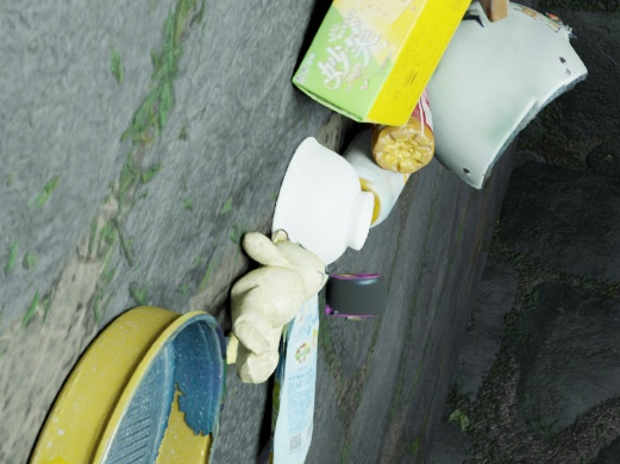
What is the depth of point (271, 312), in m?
0.77
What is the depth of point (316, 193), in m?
0.89
